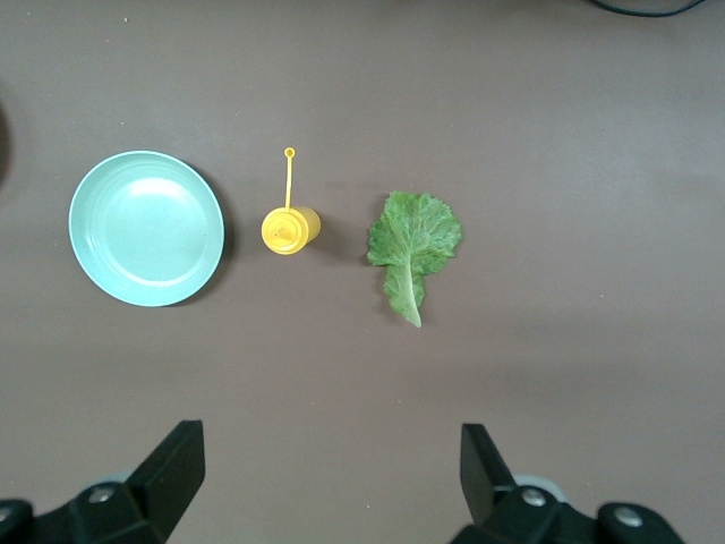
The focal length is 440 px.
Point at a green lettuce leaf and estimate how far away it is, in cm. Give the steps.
Position in the image: (414, 240)
Endpoints: (387, 294), (433, 197)
Apparent size = √((433 - 387)² + (294 - 197)²) = 107 px
True size ≈ 14.0 cm
Distance = focal length × true size / apparent size = 440 × 14.0 / 107 = 57.6 cm
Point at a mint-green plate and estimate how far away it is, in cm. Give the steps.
Position in the image: (144, 218)
Endpoints: (146, 151), (146, 305)
Apparent size = 305 - 151 = 154 px
True size ≈ 19.8 cm
Distance = focal length × true size / apparent size = 440 × 19.8 / 154 = 56.6 cm
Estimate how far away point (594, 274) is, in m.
0.59
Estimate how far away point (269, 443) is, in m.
0.62
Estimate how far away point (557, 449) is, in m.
0.63
